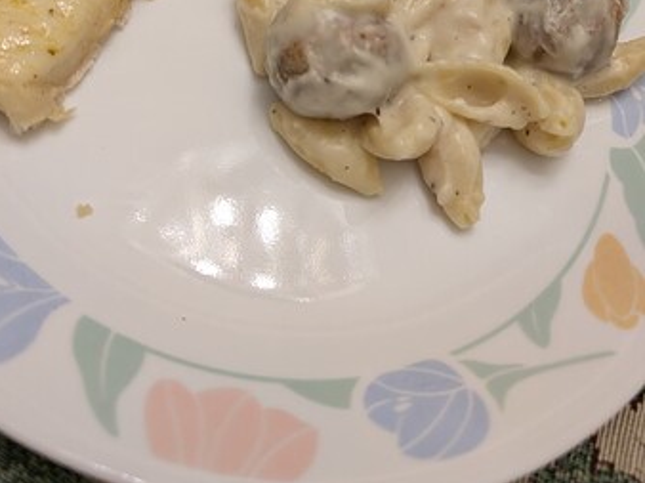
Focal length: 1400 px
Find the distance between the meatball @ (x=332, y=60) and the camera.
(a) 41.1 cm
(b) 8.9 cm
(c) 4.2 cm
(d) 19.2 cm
(a)
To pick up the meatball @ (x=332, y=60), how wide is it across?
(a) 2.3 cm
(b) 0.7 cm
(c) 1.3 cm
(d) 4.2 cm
(d)
